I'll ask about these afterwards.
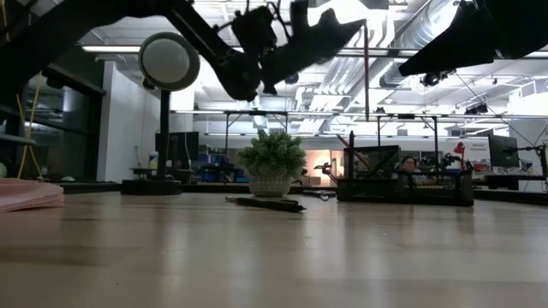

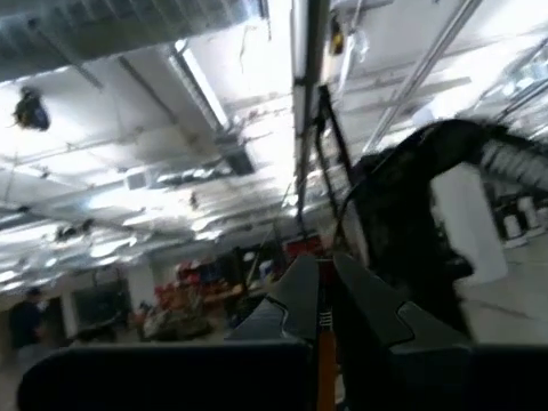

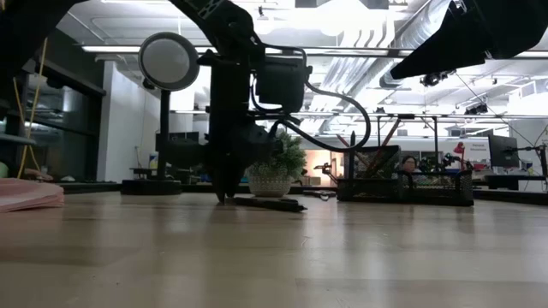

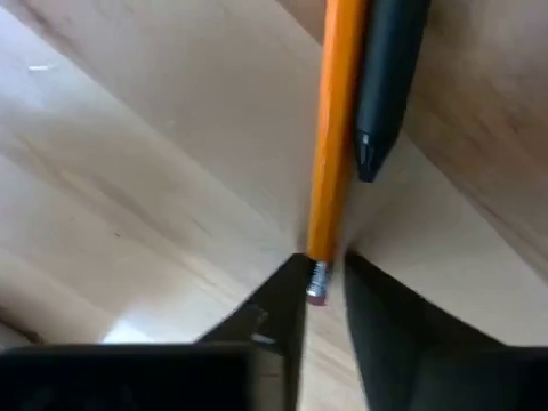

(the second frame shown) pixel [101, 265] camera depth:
5.4 m.
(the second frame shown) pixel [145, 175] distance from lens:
5.0 m.
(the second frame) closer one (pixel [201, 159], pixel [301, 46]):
Pixel [301, 46].
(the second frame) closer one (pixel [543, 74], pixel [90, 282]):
Pixel [543, 74].
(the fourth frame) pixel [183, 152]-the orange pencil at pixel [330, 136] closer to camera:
The orange pencil at pixel [330, 136].
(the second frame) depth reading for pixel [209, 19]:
2.2 m.
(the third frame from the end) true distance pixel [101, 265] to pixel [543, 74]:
6.3 m.
